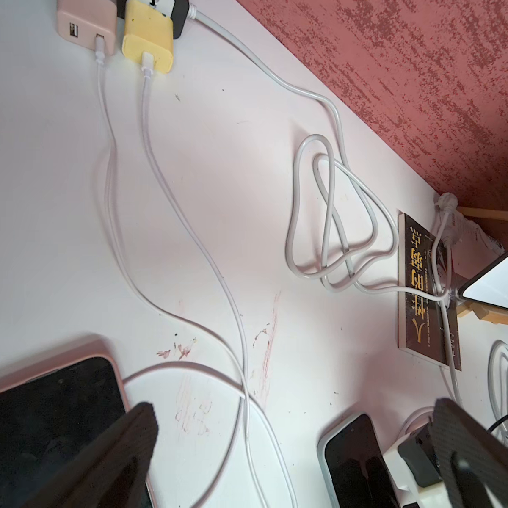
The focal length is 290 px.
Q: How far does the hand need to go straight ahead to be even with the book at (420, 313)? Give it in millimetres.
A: About 278 mm
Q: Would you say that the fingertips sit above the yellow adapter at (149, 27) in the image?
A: No
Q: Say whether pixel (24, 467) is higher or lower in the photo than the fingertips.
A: Lower
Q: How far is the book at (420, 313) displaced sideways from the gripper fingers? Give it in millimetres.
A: Right by 188 mm
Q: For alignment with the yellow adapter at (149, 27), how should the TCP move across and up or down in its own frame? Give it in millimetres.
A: Left by 135 mm, up by 144 mm
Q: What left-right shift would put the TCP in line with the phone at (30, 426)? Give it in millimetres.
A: Left by 153 mm
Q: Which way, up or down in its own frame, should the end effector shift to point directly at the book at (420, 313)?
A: Down
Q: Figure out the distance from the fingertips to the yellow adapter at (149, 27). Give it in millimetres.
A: About 329 mm
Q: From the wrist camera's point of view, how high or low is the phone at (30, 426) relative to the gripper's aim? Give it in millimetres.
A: Down by 70 mm
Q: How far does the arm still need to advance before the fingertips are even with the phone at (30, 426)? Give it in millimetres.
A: About 42 mm
